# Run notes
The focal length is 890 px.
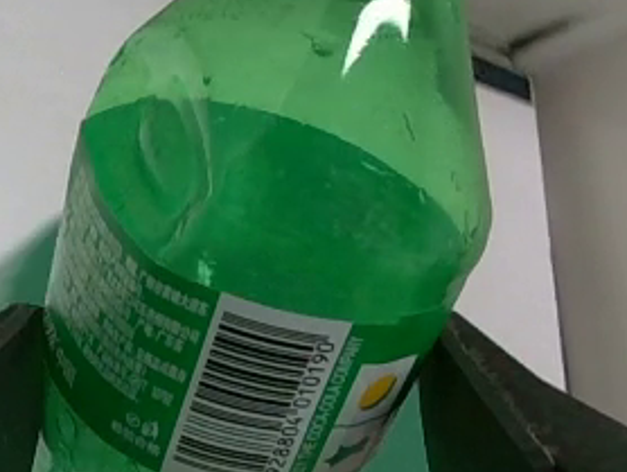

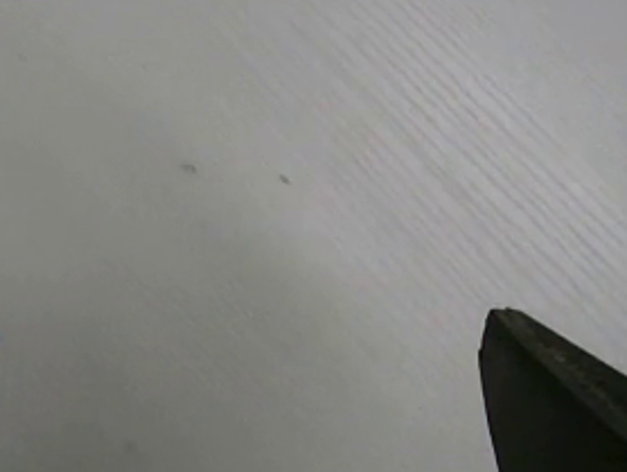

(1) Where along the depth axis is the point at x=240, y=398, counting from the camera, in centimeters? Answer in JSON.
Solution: {"result_cm": 32.6}
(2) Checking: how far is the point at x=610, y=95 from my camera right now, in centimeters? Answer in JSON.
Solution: {"result_cm": 33.7}
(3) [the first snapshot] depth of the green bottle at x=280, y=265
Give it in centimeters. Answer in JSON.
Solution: {"result_cm": 10.1}
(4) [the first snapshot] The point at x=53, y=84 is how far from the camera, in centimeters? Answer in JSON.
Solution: {"result_cm": 58.5}
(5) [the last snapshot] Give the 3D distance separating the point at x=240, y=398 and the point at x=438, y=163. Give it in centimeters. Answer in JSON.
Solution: {"result_cm": 11.4}
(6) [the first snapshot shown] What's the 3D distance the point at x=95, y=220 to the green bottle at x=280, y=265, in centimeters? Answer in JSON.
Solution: {"result_cm": 2.5}
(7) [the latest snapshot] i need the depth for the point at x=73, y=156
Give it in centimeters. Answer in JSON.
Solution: {"result_cm": 32.4}
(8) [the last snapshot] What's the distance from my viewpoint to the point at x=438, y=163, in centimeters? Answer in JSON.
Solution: {"result_cm": 33.2}
